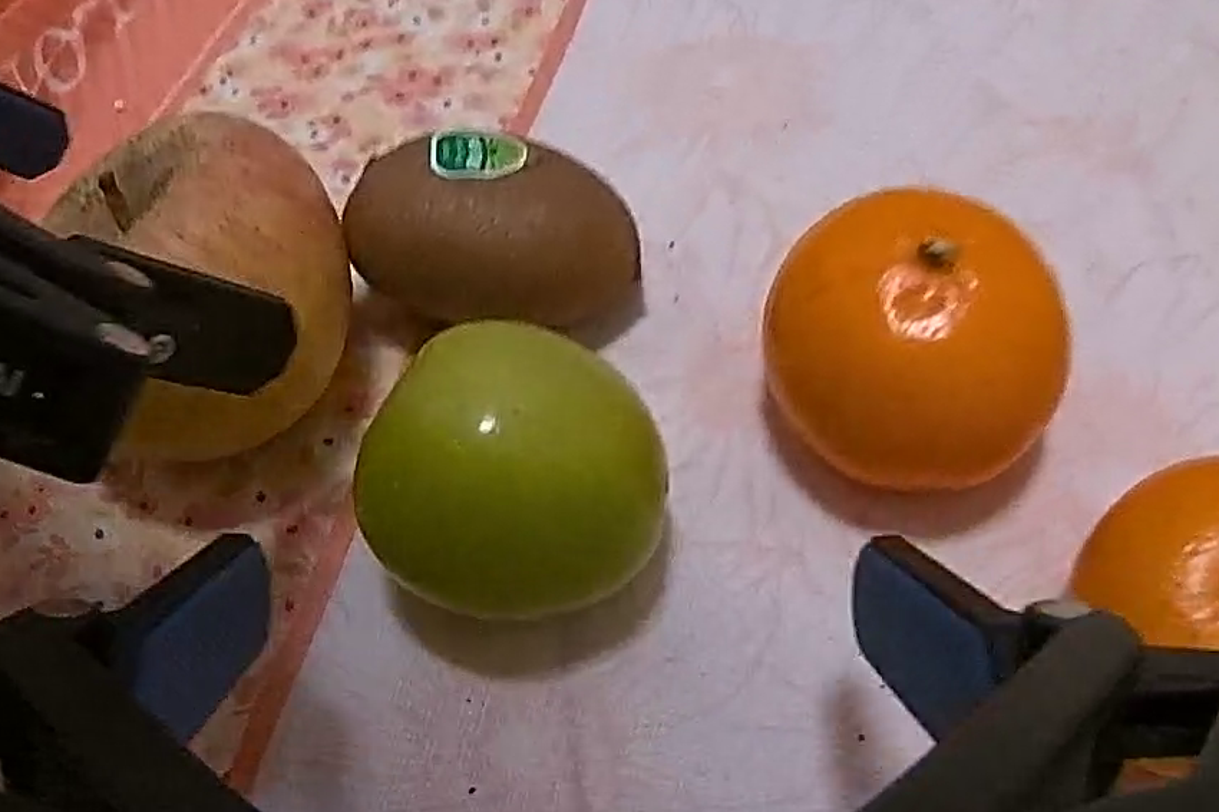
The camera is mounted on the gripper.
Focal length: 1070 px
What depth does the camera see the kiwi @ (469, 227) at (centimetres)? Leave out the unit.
21.9
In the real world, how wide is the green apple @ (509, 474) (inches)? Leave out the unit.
2.1
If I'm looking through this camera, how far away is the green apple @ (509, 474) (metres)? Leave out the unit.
0.174
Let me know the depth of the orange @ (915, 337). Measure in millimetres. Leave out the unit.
182
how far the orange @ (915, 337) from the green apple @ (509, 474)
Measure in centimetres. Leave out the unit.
7.5
